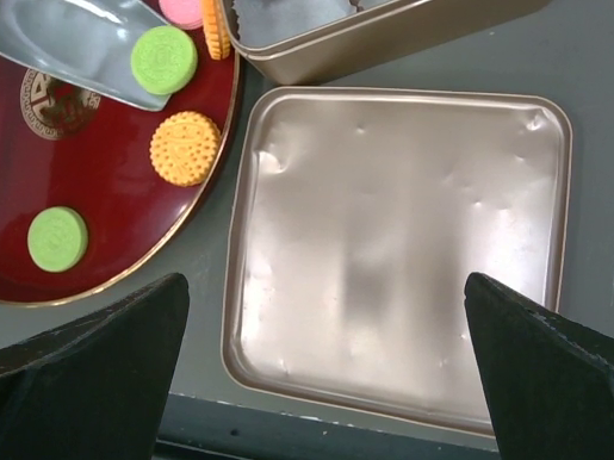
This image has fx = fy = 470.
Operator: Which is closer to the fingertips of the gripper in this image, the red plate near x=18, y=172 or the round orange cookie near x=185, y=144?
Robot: the round orange cookie
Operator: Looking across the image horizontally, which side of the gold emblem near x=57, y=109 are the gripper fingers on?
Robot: right
